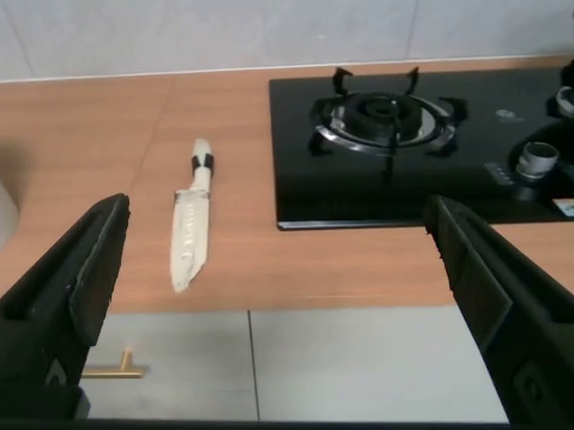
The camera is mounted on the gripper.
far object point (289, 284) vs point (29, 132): point (29, 132)
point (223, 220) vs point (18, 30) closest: point (223, 220)
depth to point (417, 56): 822 millimeters
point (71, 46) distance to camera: 730 millimeters
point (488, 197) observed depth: 525 millimeters
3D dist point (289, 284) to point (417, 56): 623 millimeters
